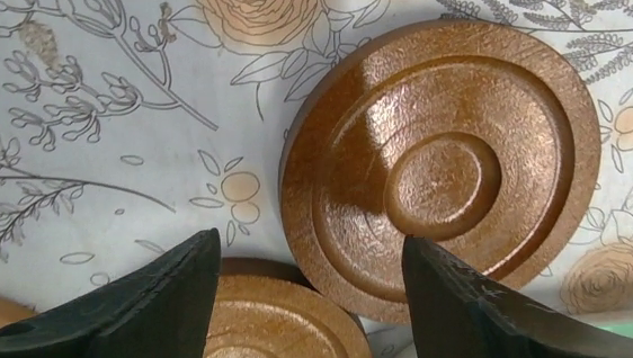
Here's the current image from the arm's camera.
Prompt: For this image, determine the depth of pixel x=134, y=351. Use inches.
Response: The depth of pixel x=134, y=351 is 3.2 in.

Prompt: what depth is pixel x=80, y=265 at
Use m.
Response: Pixel x=80, y=265 has a depth from the camera of 0.168 m.

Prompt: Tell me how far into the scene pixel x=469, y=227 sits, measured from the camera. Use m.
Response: The range from the camera to pixel x=469, y=227 is 0.171 m.

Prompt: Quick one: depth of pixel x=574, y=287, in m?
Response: The camera is separated from pixel x=574, y=287 by 0.201 m.

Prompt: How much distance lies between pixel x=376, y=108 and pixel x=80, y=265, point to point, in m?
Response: Pixel x=376, y=108 and pixel x=80, y=265 are 0.115 m apart.

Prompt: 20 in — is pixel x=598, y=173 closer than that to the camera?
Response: yes

